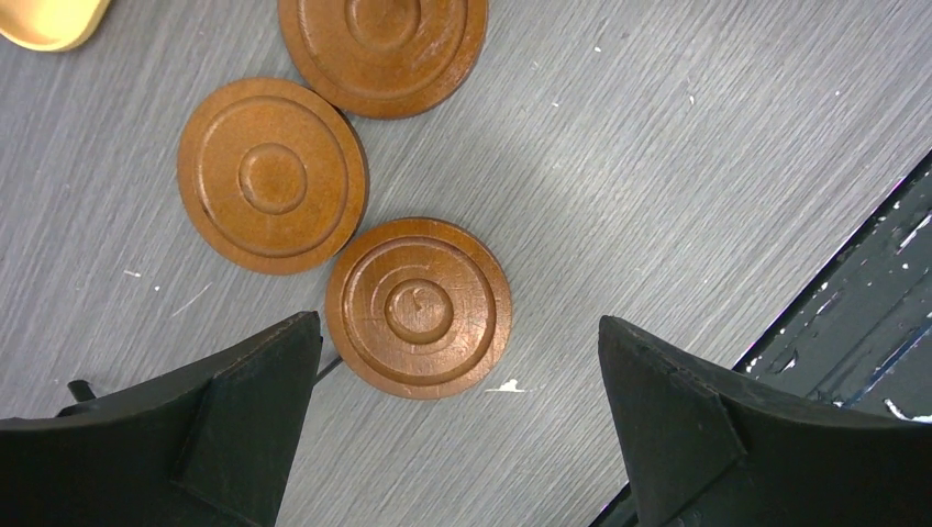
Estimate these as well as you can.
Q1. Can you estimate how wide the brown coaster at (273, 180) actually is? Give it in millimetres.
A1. Roughly 110 mm.

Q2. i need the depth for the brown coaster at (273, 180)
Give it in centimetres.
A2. I'd say 27.1 cm.

